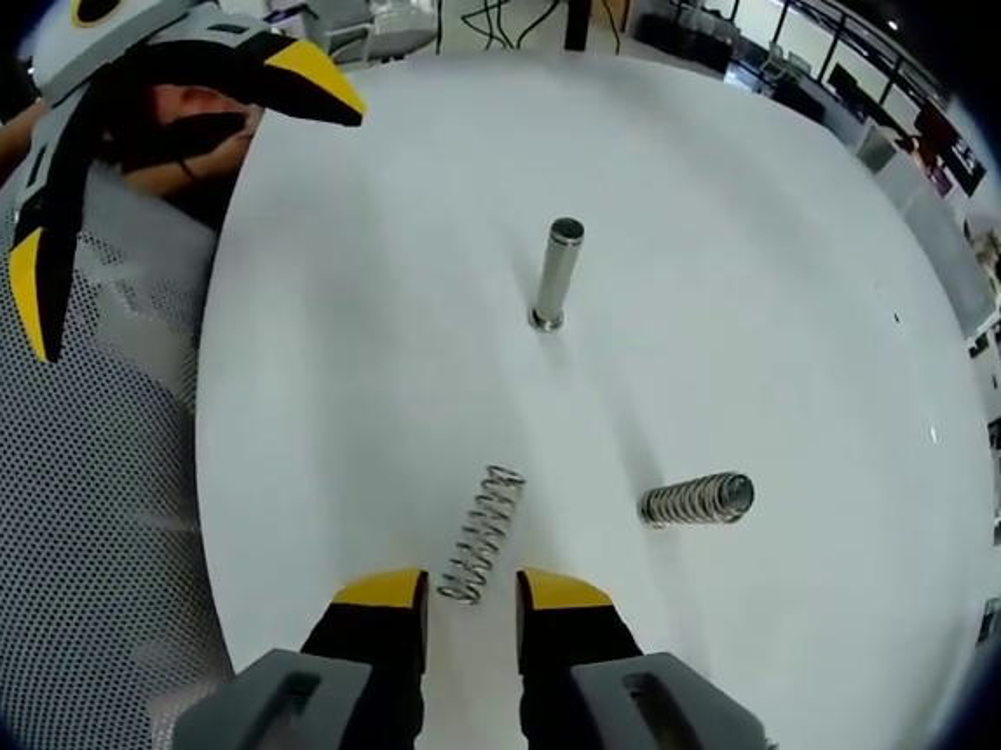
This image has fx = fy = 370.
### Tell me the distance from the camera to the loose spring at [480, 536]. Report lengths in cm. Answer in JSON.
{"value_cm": 13.3}

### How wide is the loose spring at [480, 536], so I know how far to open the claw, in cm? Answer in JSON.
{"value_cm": 1.7}

